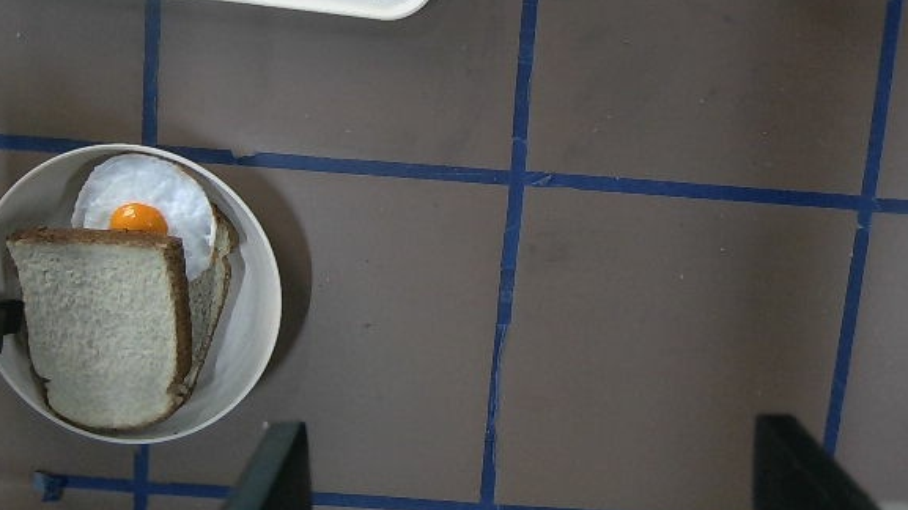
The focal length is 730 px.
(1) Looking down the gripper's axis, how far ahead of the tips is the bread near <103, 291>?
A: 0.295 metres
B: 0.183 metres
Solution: A
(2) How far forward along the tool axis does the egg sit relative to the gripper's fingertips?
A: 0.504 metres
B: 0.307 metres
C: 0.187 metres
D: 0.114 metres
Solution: B
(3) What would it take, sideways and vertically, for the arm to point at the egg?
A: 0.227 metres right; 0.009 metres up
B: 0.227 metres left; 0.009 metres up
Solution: B
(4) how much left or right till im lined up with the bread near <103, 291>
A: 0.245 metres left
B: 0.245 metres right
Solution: A
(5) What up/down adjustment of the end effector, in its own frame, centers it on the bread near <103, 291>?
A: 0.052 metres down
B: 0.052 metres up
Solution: A
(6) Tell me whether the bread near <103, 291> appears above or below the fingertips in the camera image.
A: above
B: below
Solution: A
